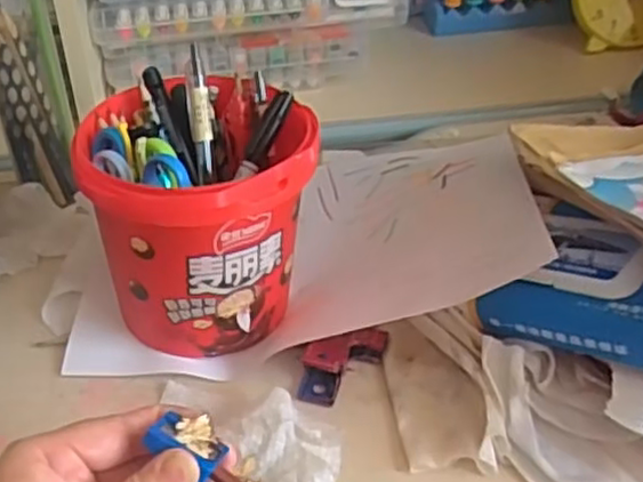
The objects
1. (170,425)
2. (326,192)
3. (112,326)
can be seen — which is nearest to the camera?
(170,425)

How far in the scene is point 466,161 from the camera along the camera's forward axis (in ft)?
1.831

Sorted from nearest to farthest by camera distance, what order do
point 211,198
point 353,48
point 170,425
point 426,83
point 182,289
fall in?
point 170,425 < point 211,198 < point 182,289 < point 353,48 < point 426,83

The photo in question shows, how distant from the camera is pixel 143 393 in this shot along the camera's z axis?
16.91 inches

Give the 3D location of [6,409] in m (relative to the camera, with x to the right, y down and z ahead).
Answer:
(-0.185, 0.099, 0.422)

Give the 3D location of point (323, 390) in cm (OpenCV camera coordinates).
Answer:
(0.1, 8.5, 43.5)

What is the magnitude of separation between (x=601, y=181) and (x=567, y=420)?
0.128 m

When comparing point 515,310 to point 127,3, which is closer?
point 515,310

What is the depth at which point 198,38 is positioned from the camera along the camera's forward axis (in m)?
0.641

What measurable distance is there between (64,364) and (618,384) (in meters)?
0.303

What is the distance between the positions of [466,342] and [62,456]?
0.236 meters

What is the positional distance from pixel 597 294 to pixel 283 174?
17.2cm

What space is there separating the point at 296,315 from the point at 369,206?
11.9cm

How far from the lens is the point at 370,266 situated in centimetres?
49.1

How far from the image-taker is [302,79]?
70.0cm

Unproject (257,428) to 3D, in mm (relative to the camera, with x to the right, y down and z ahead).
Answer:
(-34, 98, 394)

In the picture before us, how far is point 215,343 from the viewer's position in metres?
0.436

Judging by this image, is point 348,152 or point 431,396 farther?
point 348,152

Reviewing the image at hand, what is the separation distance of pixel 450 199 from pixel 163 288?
21.4 cm

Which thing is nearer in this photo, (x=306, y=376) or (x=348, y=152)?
(x=306, y=376)

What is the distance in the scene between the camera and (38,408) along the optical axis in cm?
42.4

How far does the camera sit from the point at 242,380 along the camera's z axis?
438 mm

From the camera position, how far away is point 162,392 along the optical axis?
0.431 metres
